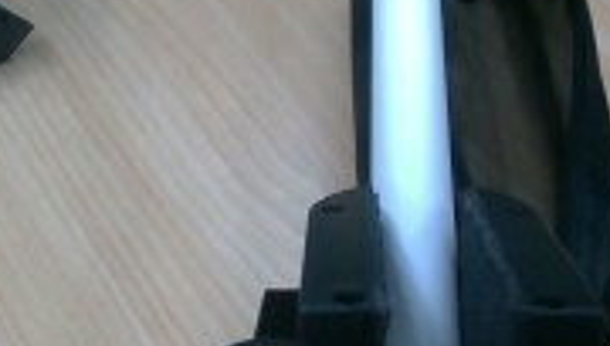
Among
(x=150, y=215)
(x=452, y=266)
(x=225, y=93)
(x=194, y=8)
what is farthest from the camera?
(x=194, y=8)

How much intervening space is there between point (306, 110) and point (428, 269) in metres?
0.190

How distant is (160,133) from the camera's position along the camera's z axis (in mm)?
276

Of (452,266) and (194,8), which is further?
(194,8)

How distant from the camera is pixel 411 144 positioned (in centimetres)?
11.2

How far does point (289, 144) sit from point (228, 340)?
0.269 feet

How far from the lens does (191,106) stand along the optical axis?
28.5 cm

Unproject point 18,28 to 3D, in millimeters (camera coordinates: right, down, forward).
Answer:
(-105, -53, 282)

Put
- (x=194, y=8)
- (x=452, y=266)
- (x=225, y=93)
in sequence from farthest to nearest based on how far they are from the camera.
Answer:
(x=194, y=8) → (x=225, y=93) → (x=452, y=266)

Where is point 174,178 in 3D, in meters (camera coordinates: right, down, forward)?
(-0.045, 0.002, 0.264)

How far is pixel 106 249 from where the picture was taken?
0.244 metres

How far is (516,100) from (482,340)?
0.706 feet

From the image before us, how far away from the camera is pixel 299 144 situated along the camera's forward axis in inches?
10.85

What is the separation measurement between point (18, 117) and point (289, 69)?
0.104 metres

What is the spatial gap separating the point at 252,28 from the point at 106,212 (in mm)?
106

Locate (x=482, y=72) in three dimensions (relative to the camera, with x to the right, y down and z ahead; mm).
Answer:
(72, -40, 296)

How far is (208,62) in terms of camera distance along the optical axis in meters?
0.301

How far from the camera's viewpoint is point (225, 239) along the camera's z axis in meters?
0.248

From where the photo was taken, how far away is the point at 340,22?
1.051ft

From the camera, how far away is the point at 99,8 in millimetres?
319

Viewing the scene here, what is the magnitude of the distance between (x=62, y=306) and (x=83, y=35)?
12.5 centimetres

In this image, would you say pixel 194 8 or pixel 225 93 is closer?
pixel 225 93
